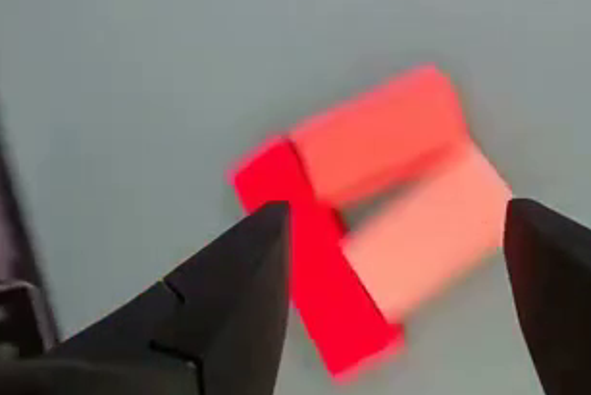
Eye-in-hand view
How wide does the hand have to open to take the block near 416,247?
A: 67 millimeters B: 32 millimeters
B

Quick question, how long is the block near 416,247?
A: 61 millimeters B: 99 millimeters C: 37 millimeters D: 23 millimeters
A

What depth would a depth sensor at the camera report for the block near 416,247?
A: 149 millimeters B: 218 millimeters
B

